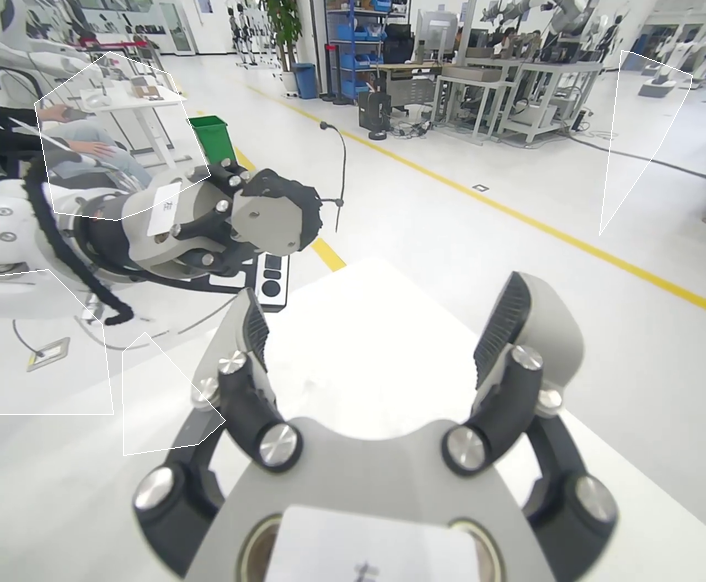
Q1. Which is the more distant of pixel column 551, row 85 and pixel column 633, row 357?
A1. pixel column 551, row 85

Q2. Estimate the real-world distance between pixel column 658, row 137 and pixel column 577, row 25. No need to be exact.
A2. 202 centimeters

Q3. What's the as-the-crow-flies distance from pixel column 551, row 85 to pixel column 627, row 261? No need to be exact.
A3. 238 centimeters

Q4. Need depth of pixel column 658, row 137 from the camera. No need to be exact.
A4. 336 centimeters

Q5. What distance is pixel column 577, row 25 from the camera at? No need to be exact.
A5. 263 centimeters

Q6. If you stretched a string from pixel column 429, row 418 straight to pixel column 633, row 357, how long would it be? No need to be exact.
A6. 137 centimeters

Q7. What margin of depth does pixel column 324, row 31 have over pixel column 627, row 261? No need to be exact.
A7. 253 centimeters

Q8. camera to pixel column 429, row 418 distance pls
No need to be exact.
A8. 33 centimeters

